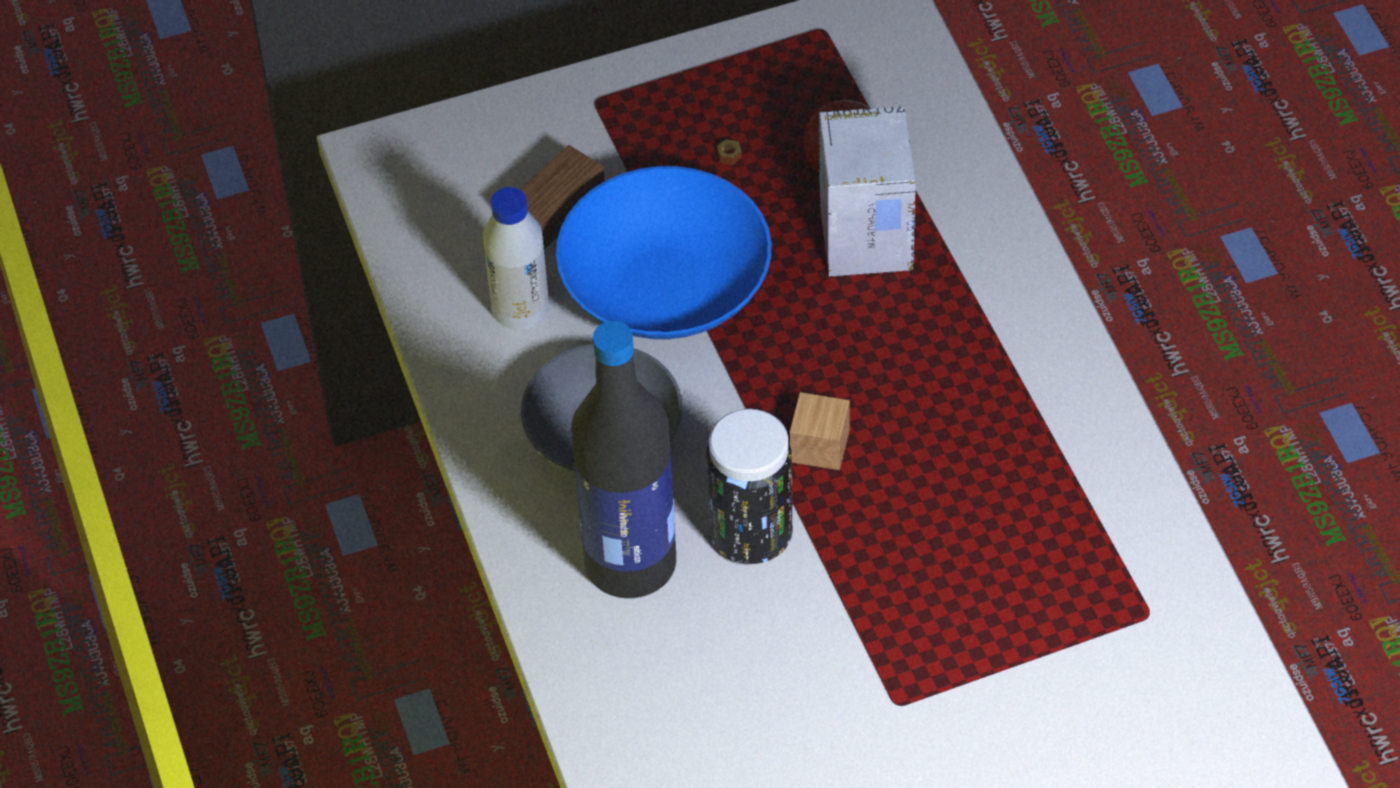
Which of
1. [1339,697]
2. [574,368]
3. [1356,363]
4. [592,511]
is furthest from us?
[1356,363]

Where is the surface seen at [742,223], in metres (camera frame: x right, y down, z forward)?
(0.037, -0.147, 3.188)

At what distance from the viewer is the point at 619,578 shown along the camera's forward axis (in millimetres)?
2979

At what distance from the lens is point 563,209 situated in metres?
3.208

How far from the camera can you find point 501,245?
3.083 meters

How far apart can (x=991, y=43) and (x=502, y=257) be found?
4.425ft

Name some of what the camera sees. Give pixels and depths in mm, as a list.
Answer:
- bottle (623, 474): 2861 mm
- box (867, 191): 3100 mm

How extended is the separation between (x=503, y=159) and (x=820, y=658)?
1.943 feet

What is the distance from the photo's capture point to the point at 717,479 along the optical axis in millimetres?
2933

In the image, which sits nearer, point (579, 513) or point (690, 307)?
point (579, 513)

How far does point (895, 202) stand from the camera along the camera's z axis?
311.4 centimetres

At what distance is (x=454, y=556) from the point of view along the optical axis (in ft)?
12.795

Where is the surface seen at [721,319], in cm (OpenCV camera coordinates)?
(1.8, -6.2, 310.3)

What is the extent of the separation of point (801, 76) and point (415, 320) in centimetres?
42.9

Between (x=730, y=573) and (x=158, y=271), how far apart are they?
4.336 ft

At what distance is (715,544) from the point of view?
3.017m

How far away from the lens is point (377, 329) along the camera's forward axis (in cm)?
385.7

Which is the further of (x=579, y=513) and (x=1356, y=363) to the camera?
(x=1356, y=363)
